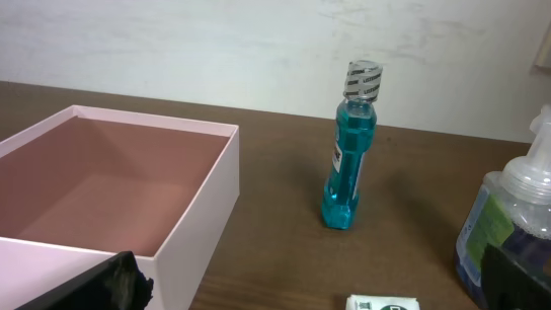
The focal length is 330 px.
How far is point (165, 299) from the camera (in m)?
0.21
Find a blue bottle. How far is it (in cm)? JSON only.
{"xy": [355, 113], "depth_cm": 29.9}
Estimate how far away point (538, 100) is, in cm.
57.2
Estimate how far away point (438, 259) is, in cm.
33.4
